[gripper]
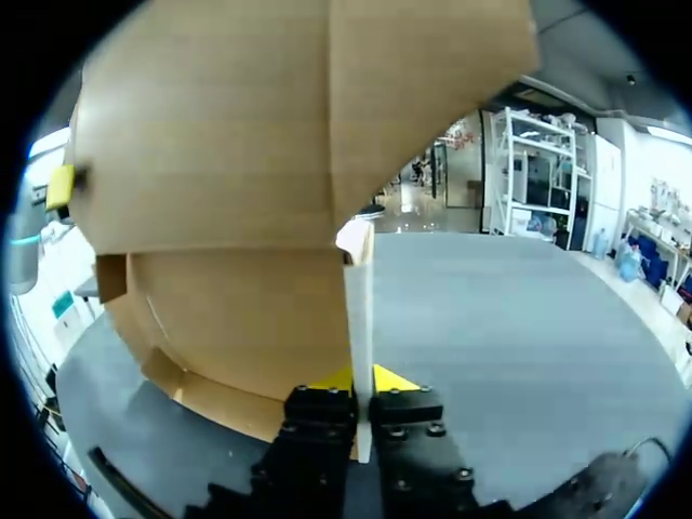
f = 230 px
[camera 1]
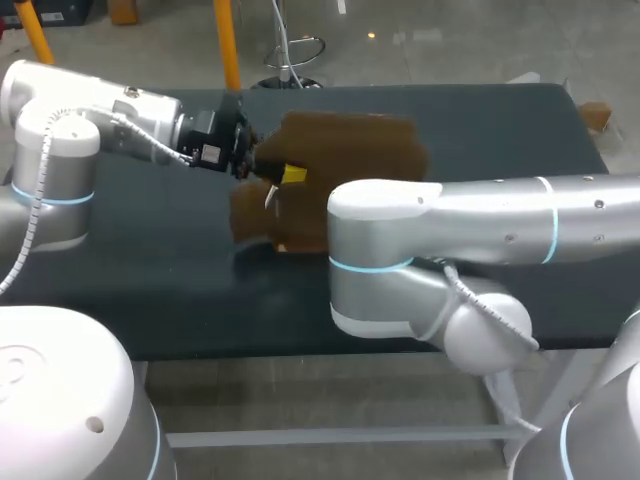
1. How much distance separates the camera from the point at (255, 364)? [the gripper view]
0.132 metres
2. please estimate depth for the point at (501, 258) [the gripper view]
0.393 metres
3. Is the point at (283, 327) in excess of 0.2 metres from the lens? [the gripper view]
no
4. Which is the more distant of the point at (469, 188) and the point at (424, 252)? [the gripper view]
the point at (469, 188)
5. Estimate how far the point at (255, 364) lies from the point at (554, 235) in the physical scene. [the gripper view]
3.474 metres
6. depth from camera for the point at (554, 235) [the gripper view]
2.228 metres
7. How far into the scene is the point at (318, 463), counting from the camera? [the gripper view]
0.046 metres
